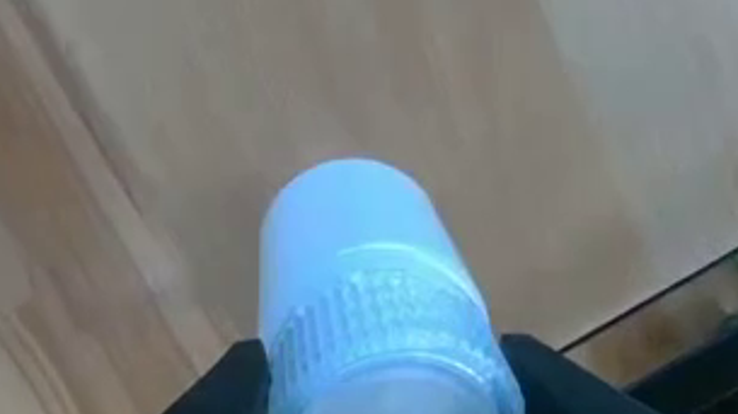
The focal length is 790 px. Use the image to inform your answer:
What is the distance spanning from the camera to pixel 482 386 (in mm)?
89

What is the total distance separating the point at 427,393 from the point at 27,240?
0.775 ft

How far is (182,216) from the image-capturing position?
0.476 feet

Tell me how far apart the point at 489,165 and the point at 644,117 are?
33 millimetres

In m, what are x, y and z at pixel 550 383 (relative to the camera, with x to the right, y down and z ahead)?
(0.021, 0.020, 0.090)

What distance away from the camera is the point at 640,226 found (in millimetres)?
166

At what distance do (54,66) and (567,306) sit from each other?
199 millimetres

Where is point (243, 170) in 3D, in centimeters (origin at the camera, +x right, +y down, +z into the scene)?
(-2.4, -0.7, 14.6)

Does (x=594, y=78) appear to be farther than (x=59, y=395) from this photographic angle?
No

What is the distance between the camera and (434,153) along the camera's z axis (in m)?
0.153

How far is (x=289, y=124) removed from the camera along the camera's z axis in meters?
0.146

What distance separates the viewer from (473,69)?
0.497 ft

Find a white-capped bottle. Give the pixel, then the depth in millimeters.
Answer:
[369,364], 86 millimeters

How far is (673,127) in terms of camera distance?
16.3 cm

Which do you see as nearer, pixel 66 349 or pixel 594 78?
pixel 594 78

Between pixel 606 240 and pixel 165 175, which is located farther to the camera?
pixel 606 240

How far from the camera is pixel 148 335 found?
0.301m

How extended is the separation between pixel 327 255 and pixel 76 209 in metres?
0.202
